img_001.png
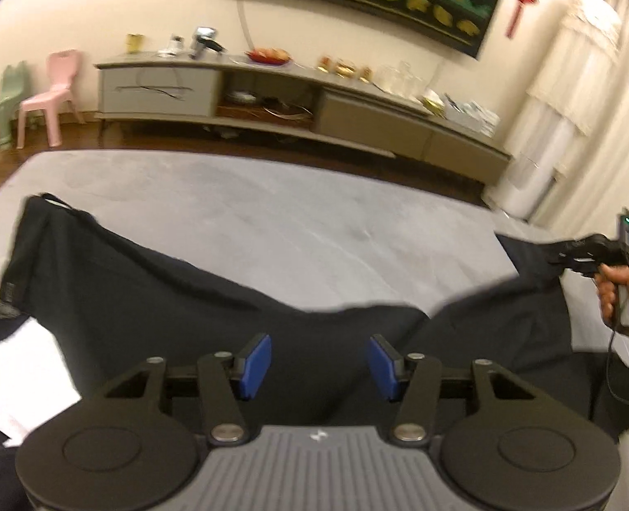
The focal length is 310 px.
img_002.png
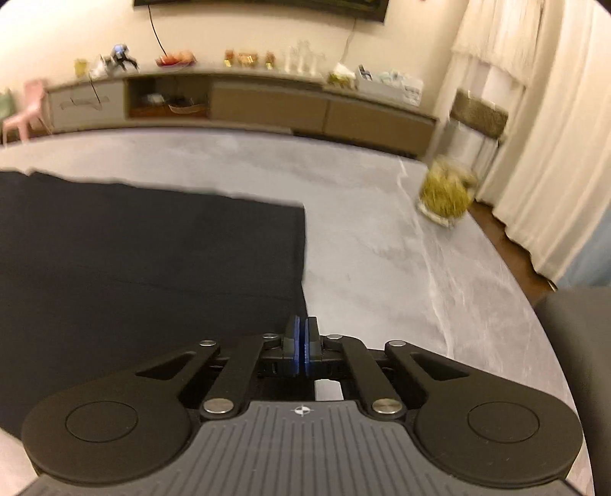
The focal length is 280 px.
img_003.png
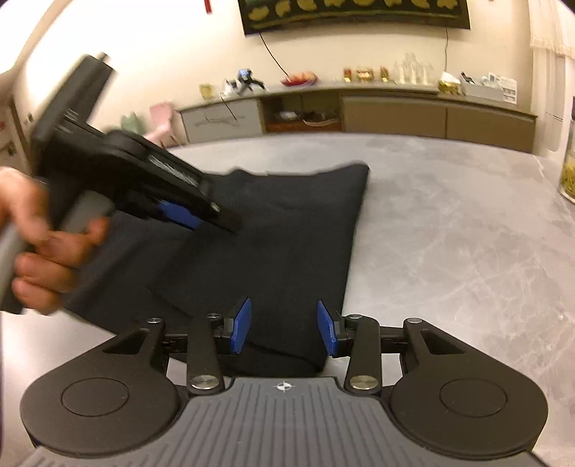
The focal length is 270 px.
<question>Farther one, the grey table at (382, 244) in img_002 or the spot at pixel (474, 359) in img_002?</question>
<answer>The grey table at (382, 244) in img_002</answer>
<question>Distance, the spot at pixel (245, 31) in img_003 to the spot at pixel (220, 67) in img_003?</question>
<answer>0.39 metres</answer>
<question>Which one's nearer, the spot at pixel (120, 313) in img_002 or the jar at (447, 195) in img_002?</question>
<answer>The spot at pixel (120, 313) in img_002</answer>
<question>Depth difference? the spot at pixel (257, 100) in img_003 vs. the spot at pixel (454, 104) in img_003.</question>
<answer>0.36 metres</answer>
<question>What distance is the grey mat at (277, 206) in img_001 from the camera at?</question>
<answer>0.37 metres</answer>
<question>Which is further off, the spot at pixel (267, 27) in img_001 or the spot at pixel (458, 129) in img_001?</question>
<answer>The spot at pixel (458, 129) in img_001</answer>
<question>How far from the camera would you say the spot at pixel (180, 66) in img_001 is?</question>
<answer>1.12 metres</answer>
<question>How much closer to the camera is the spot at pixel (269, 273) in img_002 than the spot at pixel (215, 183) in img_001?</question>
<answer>0.16 metres</answer>
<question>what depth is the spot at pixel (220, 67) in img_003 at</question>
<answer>1.70 metres</answer>
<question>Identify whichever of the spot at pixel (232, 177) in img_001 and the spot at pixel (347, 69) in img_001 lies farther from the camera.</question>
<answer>The spot at pixel (347, 69) in img_001</answer>
